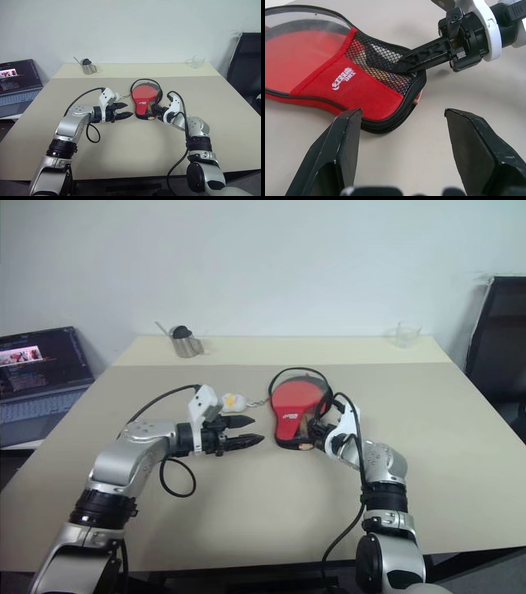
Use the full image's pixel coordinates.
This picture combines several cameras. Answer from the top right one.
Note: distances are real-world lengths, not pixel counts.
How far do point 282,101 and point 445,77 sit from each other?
0.214 metres

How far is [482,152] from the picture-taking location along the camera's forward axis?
67 mm

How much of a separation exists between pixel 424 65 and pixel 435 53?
18 millimetres

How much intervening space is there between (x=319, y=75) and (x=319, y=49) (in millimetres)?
66

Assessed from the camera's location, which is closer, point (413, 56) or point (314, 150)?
point (314, 150)

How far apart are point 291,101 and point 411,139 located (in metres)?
0.140

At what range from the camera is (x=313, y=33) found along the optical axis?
0.909ft

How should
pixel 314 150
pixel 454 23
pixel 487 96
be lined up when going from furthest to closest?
pixel 487 96
pixel 454 23
pixel 314 150

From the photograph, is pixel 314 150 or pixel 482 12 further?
pixel 482 12

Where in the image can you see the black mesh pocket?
(380, 63)

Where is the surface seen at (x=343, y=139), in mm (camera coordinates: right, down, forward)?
(-19, 15, 67)

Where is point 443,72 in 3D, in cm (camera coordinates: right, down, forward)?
(7.1, -3.8, 27.1)

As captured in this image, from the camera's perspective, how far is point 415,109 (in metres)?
0.226

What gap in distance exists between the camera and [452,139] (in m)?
0.097

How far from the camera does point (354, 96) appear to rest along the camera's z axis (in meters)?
0.199

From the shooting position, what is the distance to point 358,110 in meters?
0.103

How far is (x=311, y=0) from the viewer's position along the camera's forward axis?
0.404 m

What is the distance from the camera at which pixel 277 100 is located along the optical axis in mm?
205

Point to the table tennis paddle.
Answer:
(284, 56)
